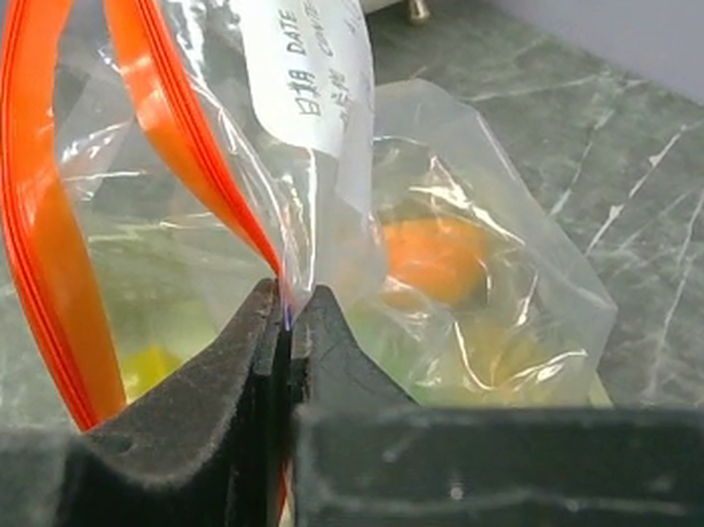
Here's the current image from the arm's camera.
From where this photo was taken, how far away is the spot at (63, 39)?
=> I'd estimate 14.5 centimetres.
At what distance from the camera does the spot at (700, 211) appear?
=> 63.8 centimetres or so.
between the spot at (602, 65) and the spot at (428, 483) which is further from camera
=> The spot at (602, 65) is more distant.
